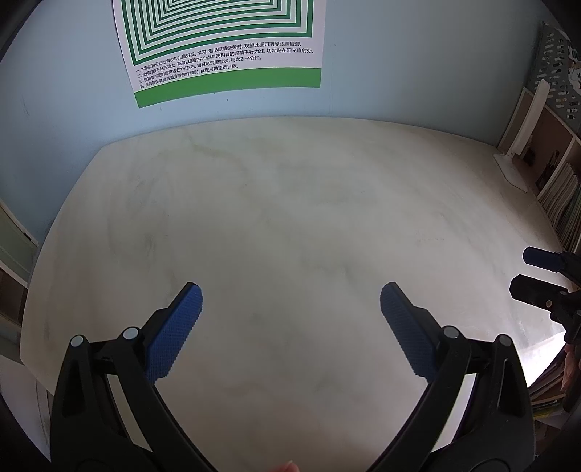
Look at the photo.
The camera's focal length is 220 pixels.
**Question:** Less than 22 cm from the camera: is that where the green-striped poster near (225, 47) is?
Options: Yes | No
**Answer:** No

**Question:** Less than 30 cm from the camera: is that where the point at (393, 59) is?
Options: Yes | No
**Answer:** No

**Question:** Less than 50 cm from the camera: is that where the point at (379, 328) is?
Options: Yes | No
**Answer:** Yes

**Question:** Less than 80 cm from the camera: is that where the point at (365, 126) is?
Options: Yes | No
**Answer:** Yes

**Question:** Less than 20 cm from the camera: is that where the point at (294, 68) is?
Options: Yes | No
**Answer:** No

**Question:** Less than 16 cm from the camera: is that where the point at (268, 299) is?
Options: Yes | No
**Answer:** No

